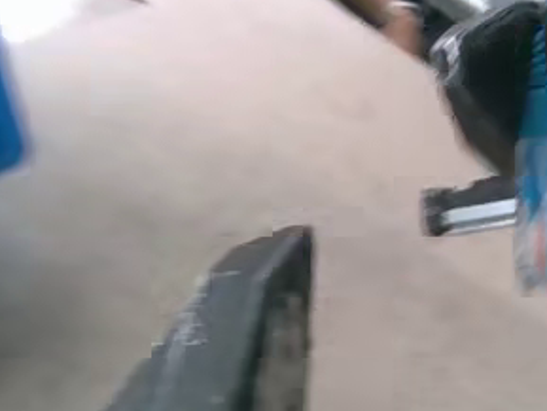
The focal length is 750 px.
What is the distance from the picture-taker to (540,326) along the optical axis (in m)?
0.38

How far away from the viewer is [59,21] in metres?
0.41

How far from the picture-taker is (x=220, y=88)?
432 mm

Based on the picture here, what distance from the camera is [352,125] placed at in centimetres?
47.6

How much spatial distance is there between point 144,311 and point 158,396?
0.687 feet

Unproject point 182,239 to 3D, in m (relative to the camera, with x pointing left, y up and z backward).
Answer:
(0.036, -0.014, -0.314)

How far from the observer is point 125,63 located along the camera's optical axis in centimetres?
40.2

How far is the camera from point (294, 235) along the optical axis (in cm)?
9.4

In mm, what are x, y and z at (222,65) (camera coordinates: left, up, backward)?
(29, 84, -457)

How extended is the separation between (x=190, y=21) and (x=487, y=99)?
1.281 ft

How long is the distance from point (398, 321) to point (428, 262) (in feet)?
0.20

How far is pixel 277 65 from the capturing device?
1.634 feet

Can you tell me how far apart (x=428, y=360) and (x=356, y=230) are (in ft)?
0.28

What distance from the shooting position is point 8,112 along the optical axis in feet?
0.74

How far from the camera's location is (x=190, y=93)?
409 millimetres

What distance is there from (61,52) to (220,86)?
0.292ft

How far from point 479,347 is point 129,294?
165mm

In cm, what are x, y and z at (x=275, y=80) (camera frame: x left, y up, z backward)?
(-0.3, 7.9, -47.6)
